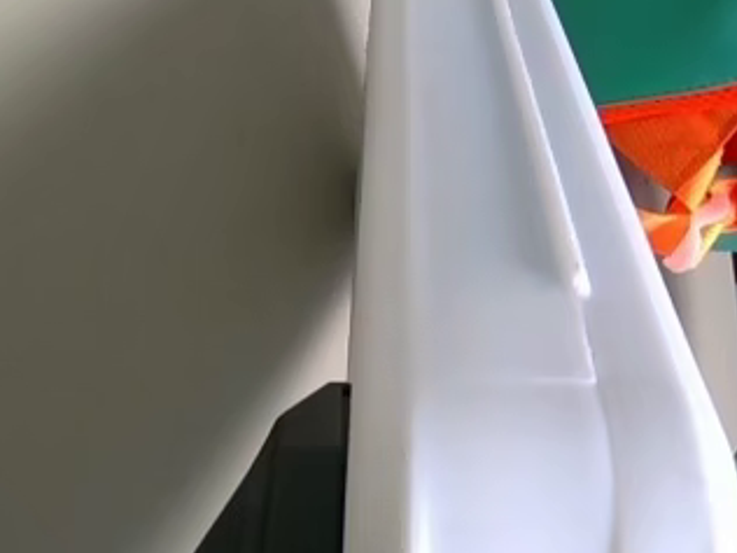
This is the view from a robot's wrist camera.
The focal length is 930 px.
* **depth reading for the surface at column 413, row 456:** 0.073m
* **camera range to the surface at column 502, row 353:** 0.082m
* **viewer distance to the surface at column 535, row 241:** 0.096m
